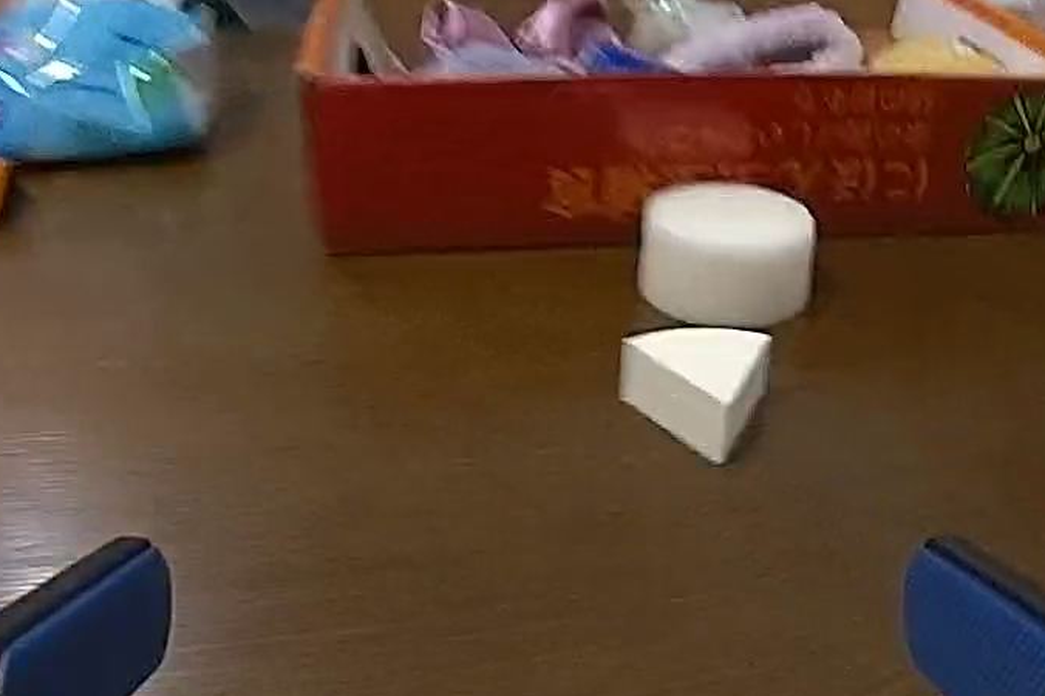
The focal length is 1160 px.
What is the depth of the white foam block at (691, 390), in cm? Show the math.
Physical size ~ 3.5 cm
Edge pixels: (687, 443), (697, 328)
Size in the image = sqrt((697 - 687)**2 + (443 - 328)**2) = 115 px
Depth = focal length * physical size / size in the image = 1160 * 3.5 / 115 = 35.3 cm
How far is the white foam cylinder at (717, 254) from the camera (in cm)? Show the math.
Physical size ~ 6.0 cm
Edge pixels: (640, 249), (813, 261)
Size in the image = sqrt((813 - 640)**2 + (261 - 249)**2) = 173 px
Depth = focal length * physical size / size in the image = 1160 * 6.0 / 173 = 40.2 cm
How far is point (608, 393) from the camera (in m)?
0.354
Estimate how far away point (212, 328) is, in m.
0.388
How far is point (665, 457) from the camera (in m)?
0.324
